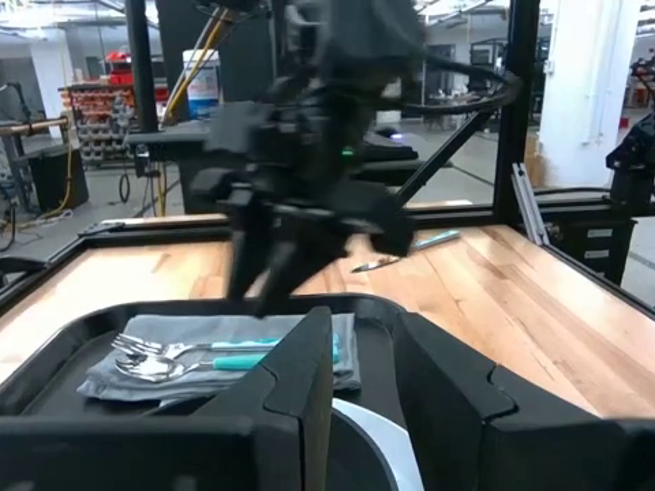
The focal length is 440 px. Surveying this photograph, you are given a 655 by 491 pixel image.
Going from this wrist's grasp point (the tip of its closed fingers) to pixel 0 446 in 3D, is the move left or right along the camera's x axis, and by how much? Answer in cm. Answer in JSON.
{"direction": "left", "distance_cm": 3.5}

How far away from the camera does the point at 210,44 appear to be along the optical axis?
1.146 metres

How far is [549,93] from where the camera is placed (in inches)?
138.66

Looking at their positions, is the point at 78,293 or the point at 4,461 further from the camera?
the point at 78,293

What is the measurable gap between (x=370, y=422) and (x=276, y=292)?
10.4 centimetres

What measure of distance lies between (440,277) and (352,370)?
0.231m

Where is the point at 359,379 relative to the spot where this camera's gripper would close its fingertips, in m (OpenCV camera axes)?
(0.018, 0.095, 0.269)

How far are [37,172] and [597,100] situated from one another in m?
4.362

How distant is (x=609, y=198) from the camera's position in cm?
80.5

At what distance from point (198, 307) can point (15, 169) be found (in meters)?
3.754

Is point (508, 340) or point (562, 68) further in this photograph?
point (562, 68)

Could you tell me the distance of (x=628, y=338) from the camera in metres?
0.424

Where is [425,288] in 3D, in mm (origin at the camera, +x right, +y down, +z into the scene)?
(119, 53, 542)

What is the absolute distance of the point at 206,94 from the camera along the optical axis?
127.6cm

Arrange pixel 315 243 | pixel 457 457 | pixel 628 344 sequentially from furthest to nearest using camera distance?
pixel 628 344, pixel 315 243, pixel 457 457

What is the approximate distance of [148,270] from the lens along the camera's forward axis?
616 mm

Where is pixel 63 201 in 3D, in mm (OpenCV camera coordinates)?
(-2163, -363, 3576)

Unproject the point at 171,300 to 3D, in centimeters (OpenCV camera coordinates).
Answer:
(-17.4, 6.2, 48.9)

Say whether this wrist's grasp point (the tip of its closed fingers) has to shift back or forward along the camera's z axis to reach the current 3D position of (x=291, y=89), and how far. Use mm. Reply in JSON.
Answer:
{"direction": "forward", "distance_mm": 174}

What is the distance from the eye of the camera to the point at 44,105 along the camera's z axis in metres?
4.421

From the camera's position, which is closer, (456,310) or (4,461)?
(4,461)

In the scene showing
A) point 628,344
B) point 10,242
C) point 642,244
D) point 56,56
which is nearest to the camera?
point 628,344

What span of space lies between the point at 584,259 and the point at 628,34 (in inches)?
129.13

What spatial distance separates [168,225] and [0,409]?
45.3cm

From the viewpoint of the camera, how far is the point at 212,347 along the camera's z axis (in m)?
0.396

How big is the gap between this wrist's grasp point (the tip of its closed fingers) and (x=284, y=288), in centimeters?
19.2

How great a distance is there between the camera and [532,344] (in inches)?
16.64
